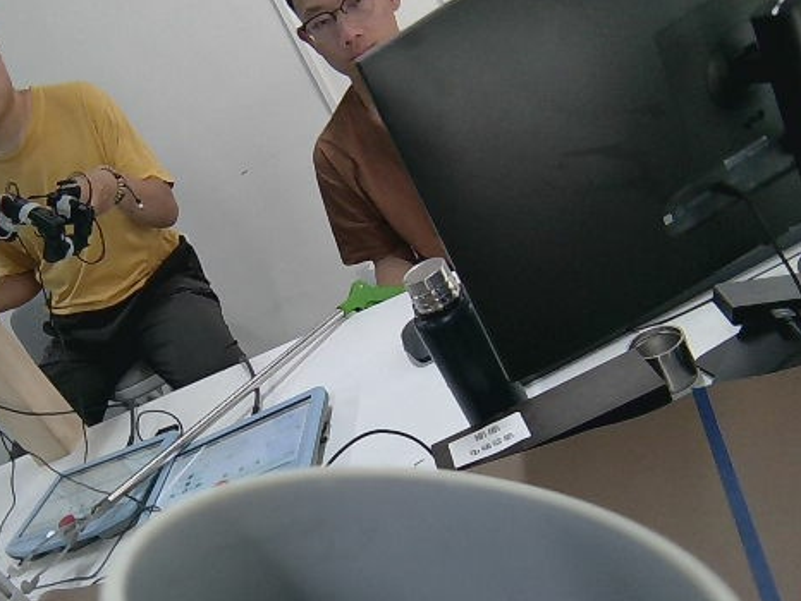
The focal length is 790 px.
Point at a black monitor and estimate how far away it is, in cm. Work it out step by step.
Position in the image: (561, 126)
Edges: (433, 219), (745, 66)
Apparent size = √((745 - 433)² + (219 - 66)²) = 347 px
True size ≈ 26.9 cm
Depth = focal length × true size / apparent size = 790 × 26.9 / 347 = 61.2 cm
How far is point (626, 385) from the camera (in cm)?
75.3
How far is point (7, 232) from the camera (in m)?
1.431
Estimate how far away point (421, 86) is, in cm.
59.5
